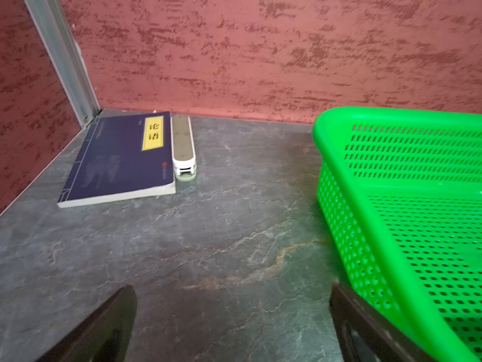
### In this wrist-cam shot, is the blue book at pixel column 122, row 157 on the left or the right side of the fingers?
Left

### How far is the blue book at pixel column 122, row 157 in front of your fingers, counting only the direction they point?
Around 21.0 cm

